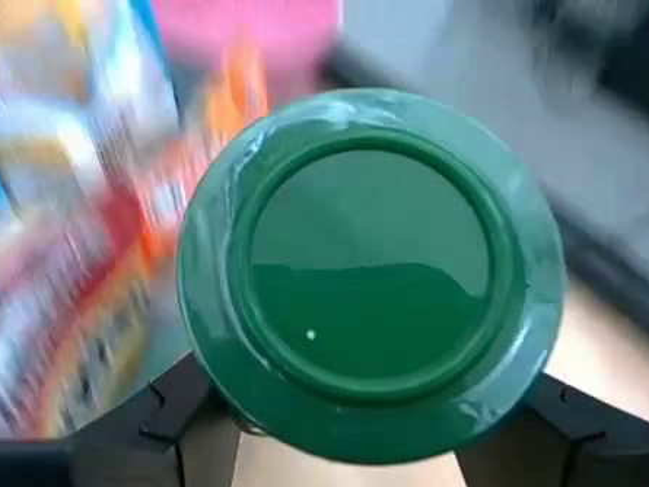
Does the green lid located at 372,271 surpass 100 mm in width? No
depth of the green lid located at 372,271 About 6.3 cm
